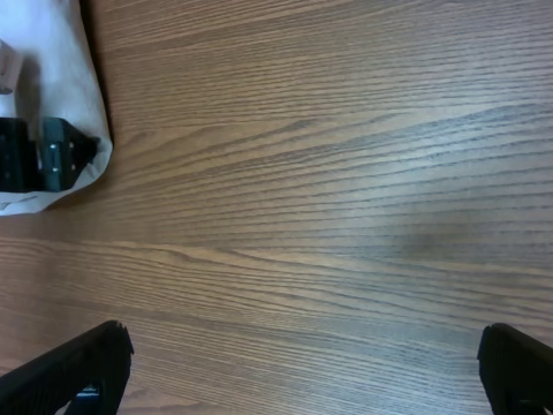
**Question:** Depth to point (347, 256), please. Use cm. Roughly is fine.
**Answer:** Around 32 centimetres

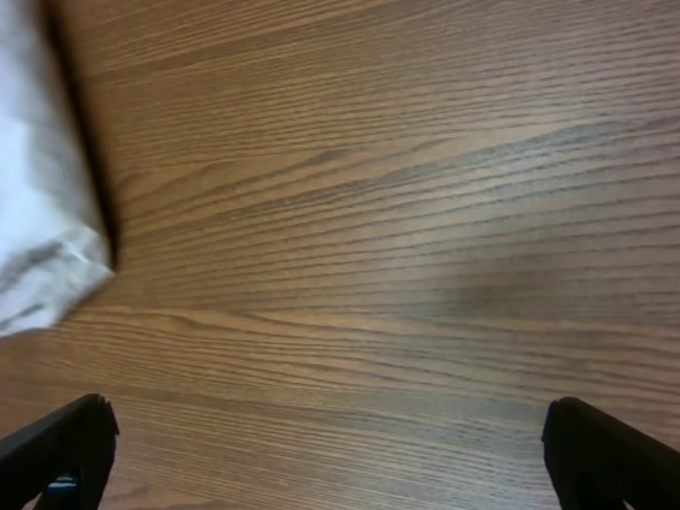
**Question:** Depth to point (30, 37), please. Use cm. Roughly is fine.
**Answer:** Around 37 centimetres

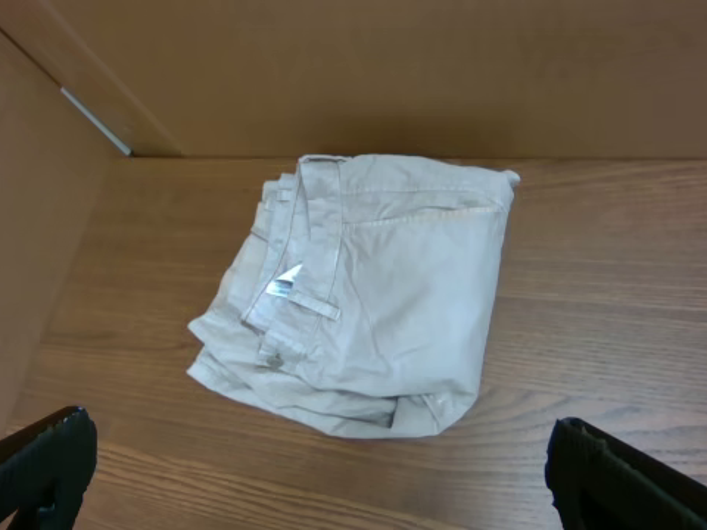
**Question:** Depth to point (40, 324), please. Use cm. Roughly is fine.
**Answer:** Around 58 centimetres

